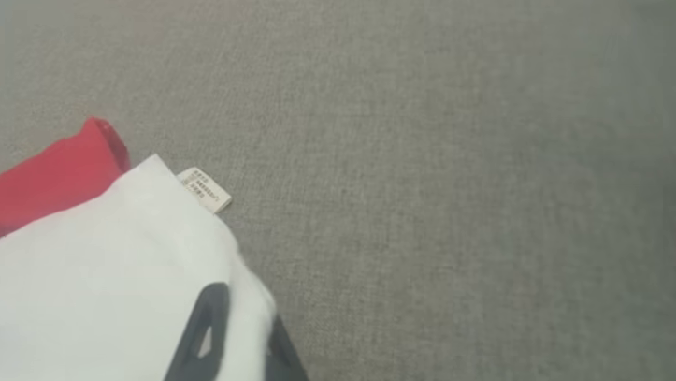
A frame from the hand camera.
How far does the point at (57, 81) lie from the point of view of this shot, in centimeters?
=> Approximately 25.5 cm.
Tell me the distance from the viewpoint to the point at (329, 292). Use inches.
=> The camera is 5.7 in from the point at (329, 292).
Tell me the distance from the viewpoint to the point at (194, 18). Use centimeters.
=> Somewhere near 27.7 cm.
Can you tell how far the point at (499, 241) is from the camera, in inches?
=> Estimated at 6.3 in.
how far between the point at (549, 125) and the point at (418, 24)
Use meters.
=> approx 0.083 m
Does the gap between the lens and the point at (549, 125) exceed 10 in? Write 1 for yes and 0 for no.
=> 0
